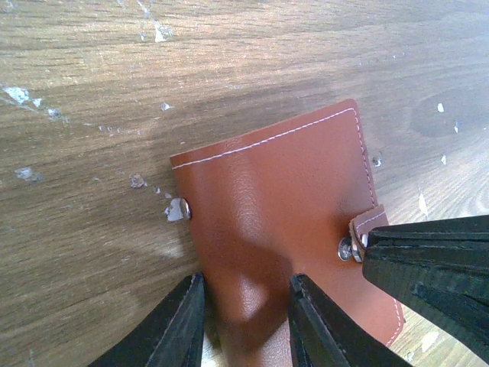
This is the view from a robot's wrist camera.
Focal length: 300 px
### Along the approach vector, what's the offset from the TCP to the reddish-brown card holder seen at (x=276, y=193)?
roughly 0.5 in

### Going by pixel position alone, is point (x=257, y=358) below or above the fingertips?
below

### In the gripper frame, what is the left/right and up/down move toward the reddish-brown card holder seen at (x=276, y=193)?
right 0.4 in, then up 1.2 in

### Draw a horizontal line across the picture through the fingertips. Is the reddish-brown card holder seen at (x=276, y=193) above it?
yes

